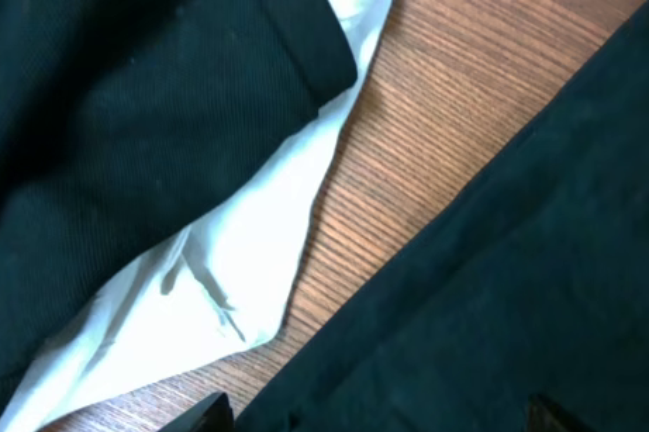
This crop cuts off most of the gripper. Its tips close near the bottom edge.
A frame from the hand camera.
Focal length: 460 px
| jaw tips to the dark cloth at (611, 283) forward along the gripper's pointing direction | 0.061 m |
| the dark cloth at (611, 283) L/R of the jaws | right |
